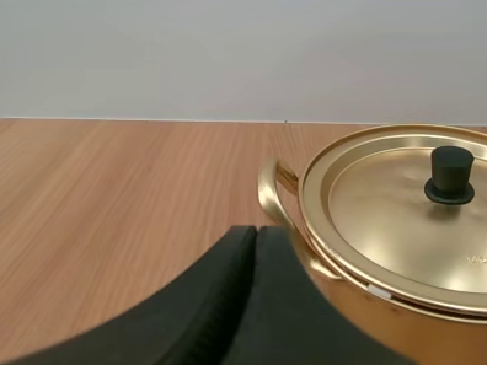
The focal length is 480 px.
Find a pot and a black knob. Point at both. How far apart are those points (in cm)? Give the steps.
Pot: at (448, 239), depth ≈ 24.3 cm
Black knob: at (448, 188), depth ≈ 26.2 cm
Offset in the image plane ≈ 2.4 cm
Depth offset = 26.2 - 24.3 = 1.9 cm
Distance = sqrt(offset in the image plane^2 + depth offset^2) = sqrt(2.4^2 + 1.9^2) = 3.1 cm
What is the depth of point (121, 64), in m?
0.485
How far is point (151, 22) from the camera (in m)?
0.464
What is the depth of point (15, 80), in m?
0.494
